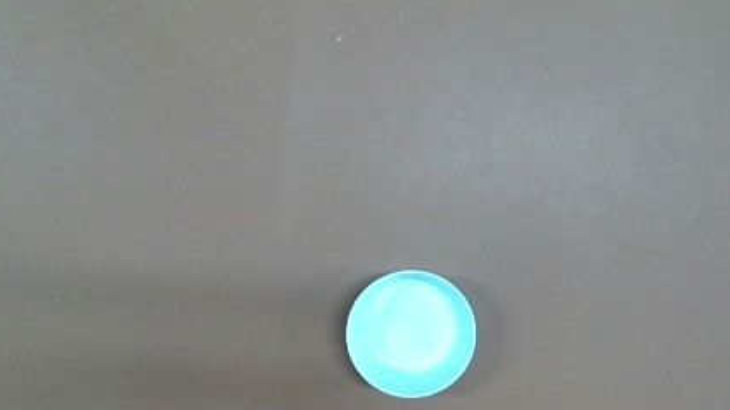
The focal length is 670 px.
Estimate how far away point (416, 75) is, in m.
0.628
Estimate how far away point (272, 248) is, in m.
0.652
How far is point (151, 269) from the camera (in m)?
0.657
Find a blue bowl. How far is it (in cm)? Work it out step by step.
Position in the image: (409, 326)
Edge pixels: (346, 333), (474, 333)
Size in pixels = 474 - 346 = 128 px
Physical size ~ 12.1 cm
Depth = focal length * physical size / size in pixels = 670 * 12.1 / 128 = 63.3 cm
